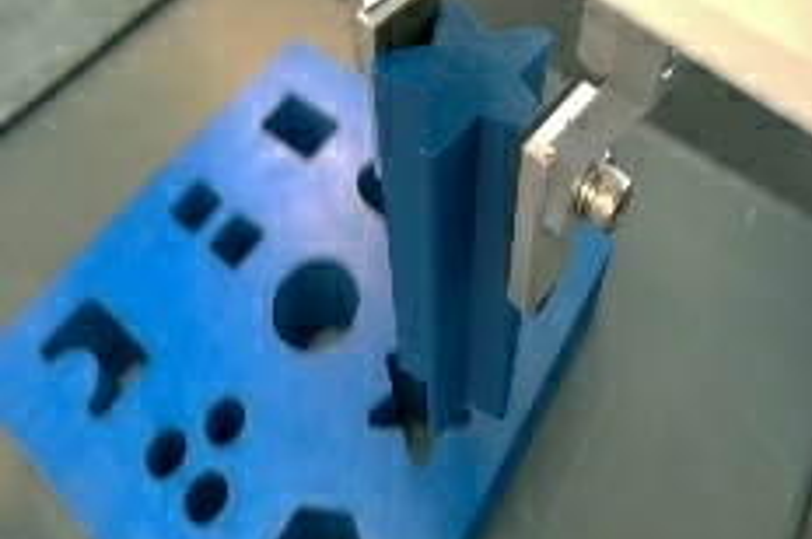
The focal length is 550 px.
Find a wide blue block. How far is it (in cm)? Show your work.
Position in the image: (201, 383)
Endpoints: (75, 262), (477, 530)
Size in the image = sqrt((477 - 75)^2 + (530 - 262)^2) = 483 px
Real size ≈ 23.1 cm
Depth = focal length * real size / size in the image = 550 * 23.1 / 483 = 26.3 cm
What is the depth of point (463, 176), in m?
0.12
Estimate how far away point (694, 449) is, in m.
0.28
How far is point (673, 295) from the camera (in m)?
0.32
